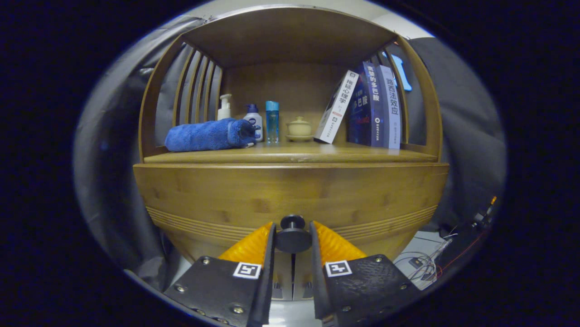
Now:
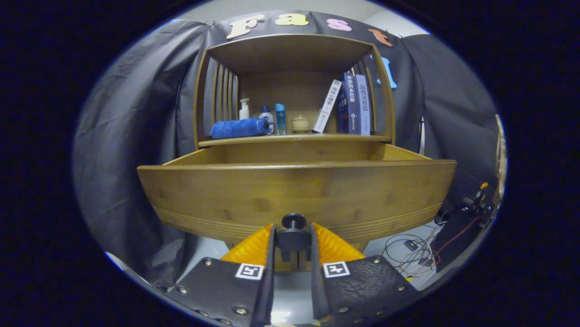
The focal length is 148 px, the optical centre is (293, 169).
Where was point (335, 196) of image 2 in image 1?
moved
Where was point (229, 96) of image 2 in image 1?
[206, 92]
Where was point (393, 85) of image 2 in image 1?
[408, 87]
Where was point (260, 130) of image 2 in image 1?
[233, 138]
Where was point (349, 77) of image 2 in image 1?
[370, 68]
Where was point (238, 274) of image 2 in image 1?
on the gripper
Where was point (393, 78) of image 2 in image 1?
[407, 80]
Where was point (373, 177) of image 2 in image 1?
moved
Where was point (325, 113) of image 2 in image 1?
[337, 115]
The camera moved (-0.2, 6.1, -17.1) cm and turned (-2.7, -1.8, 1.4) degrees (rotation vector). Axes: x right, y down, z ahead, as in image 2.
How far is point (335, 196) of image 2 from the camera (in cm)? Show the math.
Same point in image 1: it moved, so can't triangulate
Estimated depth ~ 15.5 cm
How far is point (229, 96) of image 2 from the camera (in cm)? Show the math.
Same point in image 1: (206, 92)
Lens distortion: too large to triangulate
Estimated depth ~ 51.5 cm
